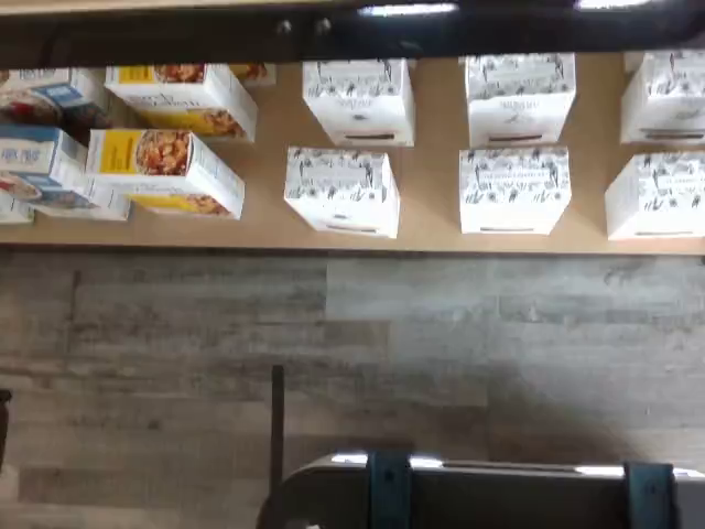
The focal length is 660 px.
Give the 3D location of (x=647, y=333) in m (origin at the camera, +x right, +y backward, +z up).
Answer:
(0.403, -0.943, -0.080)

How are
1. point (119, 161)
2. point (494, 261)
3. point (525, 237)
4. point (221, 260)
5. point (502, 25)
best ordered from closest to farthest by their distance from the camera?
point (502, 25)
point (119, 161)
point (525, 237)
point (494, 261)
point (221, 260)

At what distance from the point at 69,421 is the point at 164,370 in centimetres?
17.4

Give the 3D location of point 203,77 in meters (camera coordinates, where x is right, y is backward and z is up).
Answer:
(-0.188, -0.790, 0.235)

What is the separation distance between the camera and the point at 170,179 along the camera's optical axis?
80.6 cm

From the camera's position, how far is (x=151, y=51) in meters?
0.377

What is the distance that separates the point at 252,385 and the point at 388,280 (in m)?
0.264

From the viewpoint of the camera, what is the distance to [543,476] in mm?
626

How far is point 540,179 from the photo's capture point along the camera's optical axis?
0.745 m

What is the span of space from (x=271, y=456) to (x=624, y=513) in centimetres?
54.8

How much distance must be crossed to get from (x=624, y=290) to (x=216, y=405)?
63.0 cm

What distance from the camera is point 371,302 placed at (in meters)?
1.011

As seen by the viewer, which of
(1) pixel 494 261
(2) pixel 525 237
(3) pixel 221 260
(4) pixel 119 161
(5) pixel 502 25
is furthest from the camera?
(3) pixel 221 260

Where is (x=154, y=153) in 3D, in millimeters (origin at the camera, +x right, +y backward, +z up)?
(-249, -803, 148)

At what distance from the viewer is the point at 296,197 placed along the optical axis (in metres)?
0.789

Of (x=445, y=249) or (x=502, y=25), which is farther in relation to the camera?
(x=445, y=249)

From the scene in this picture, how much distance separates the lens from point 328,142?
38.84 inches

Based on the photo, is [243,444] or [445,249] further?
[243,444]

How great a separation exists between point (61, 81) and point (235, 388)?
0.492 metres

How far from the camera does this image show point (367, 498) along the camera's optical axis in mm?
638

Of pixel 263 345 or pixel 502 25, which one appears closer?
pixel 502 25

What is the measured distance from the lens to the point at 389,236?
943mm

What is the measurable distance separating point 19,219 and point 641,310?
930 millimetres
